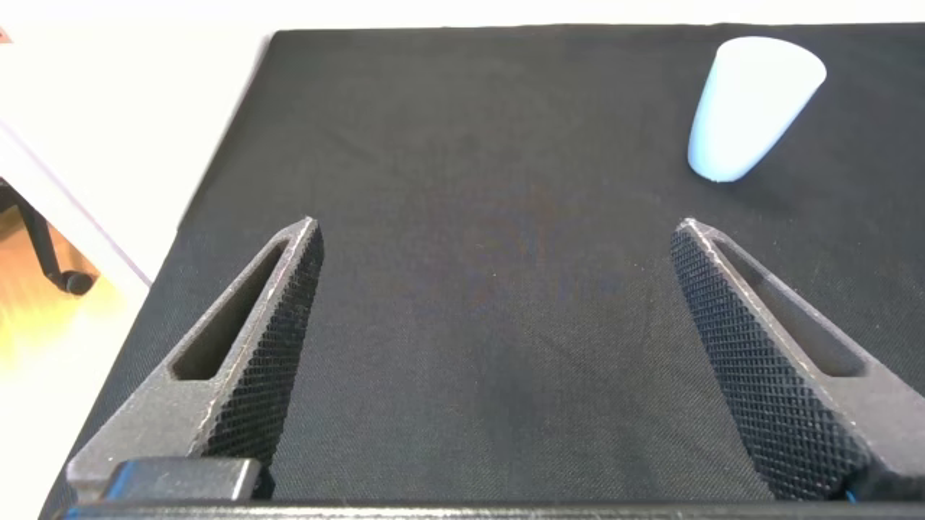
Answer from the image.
(1) I'd like to know the width of the blue cup seen at <749, 109>. Use inches. Answer in JSON.
Solution: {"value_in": 2.9}
(2) Camera-to-blue cup seen at <749, 109> range? Use inches. Answer in JSON.
Solution: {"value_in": 13.9}
